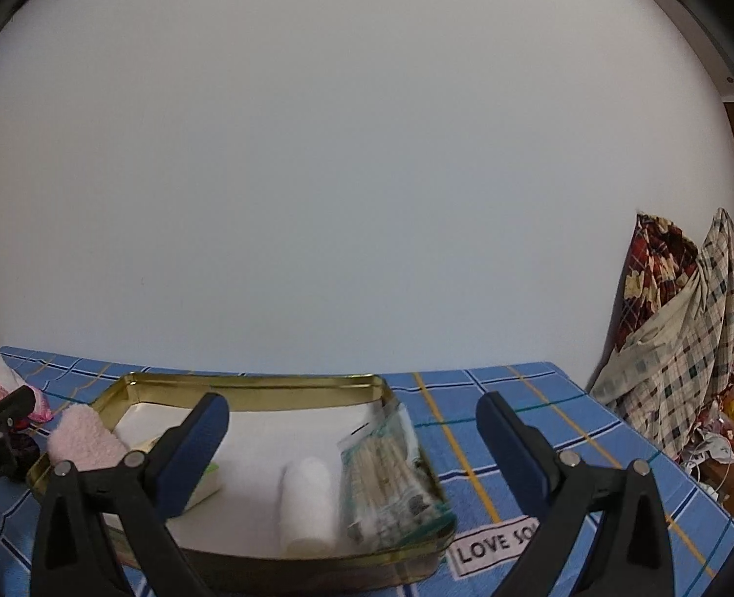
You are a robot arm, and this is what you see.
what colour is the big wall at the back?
it's a plain pale grey or off-white.
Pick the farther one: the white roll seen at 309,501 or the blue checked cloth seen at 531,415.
the blue checked cloth
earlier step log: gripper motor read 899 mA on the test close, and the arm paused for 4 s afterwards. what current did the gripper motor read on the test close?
899 mA
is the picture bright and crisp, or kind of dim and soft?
it's fairly dim and a bit soft, though you can still make things out.
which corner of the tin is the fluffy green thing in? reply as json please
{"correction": "the fluffy thing is pink, not green", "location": "left end of the tin"}
